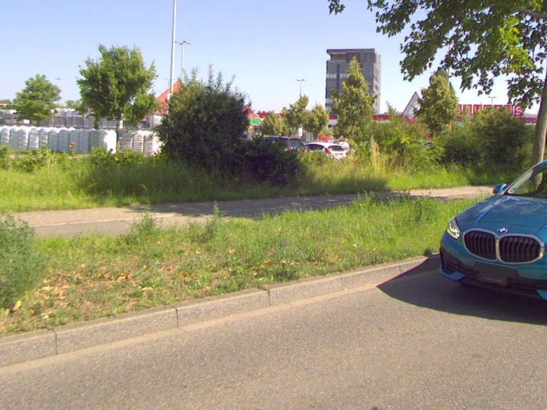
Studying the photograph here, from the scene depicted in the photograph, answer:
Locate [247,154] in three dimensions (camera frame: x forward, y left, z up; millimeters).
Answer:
(17030, 822, 1522)

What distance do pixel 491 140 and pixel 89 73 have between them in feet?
79.6

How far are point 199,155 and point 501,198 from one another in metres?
11.1

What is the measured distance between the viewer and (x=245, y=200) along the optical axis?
1442 cm

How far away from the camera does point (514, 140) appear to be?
26.0 m

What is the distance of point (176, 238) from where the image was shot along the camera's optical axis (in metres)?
7.88

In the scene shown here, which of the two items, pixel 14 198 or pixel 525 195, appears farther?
pixel 14 198

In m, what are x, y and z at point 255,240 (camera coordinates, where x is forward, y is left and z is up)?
(7.55, 0.24, -0.45)

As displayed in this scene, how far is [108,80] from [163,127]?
20.2 meters

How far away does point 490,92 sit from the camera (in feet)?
51.8

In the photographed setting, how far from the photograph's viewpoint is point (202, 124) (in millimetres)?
16170

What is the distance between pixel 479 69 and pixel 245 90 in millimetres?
7127

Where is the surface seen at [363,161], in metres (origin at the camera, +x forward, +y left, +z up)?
(21.02, -3.51, 1.62)

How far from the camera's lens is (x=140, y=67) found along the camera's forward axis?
35.2 meters

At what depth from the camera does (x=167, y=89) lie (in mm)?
16569

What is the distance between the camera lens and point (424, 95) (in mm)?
35338

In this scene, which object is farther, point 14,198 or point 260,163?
point 260,163

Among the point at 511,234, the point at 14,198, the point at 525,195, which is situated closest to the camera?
the point at 511,234

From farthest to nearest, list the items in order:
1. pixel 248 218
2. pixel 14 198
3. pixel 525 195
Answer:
1. pixel 14 198
2. pixel 248 218
3. pixel 525 195

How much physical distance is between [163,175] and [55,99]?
50.0 meters

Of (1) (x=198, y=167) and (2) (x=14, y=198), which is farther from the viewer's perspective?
(1) (x=198, y=167)

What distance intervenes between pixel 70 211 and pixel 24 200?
1.05 metres

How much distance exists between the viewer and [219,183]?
1580 cm
